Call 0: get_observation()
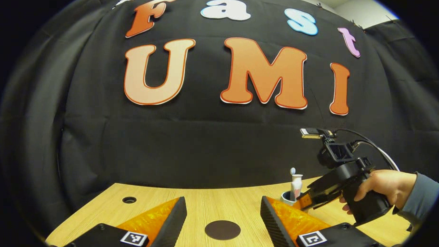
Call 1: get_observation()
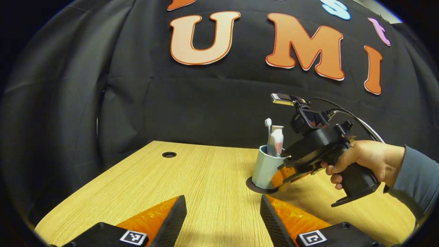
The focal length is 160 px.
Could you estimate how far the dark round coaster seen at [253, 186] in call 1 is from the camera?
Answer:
0.380 metres
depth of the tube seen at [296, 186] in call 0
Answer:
0.349 metres
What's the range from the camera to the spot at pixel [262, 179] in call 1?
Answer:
0.360 metres
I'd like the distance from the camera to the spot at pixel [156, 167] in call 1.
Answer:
0.450 metres
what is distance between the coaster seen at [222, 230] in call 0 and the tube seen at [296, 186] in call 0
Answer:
0.255 metres
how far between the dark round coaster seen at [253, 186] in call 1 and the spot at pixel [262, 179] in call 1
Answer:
0.041 metres
